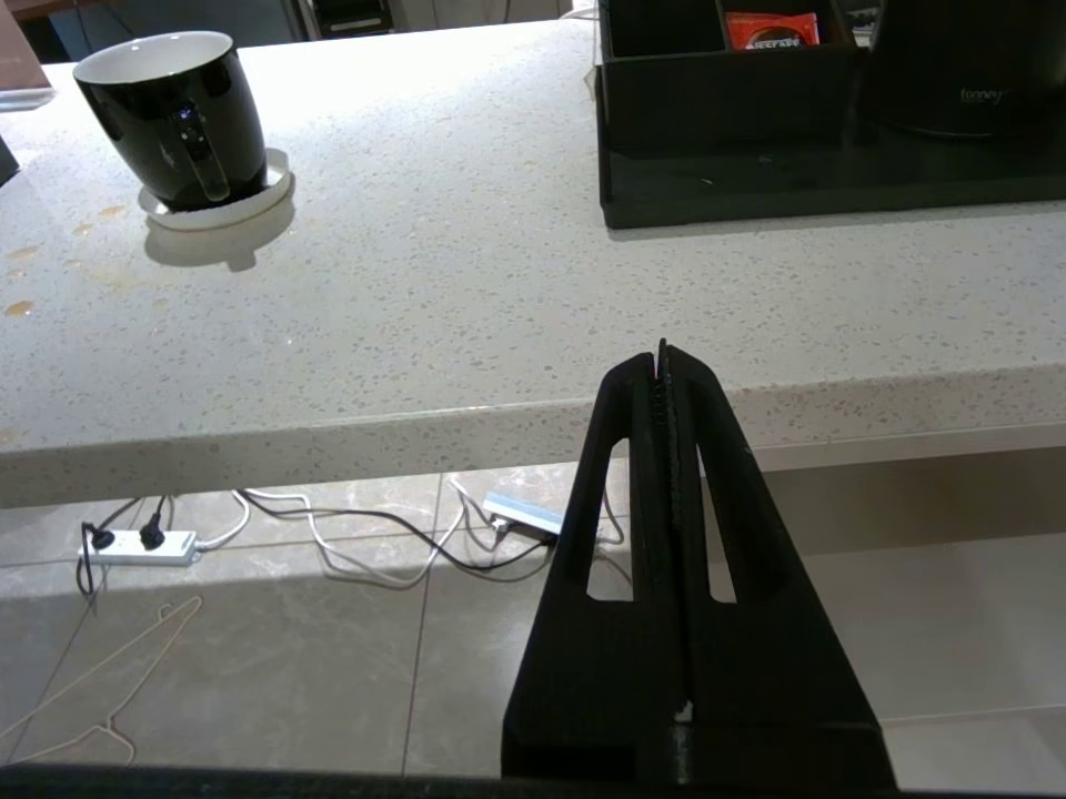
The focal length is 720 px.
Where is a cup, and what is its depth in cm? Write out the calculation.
Pixel: (177, 118)
Endpoints: (118, 153), (253, 100)
Apparent size = sqrt((253 - 118)^2 + (153 - 100)^2) = 145 px
Real size: about 8.5 cm
Depth = focal length * real size / apparent size = 720 * 8.5 / 145 = 42.2 cm
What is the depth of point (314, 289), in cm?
40.1
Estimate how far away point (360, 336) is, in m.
0.366
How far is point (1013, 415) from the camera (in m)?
0.345
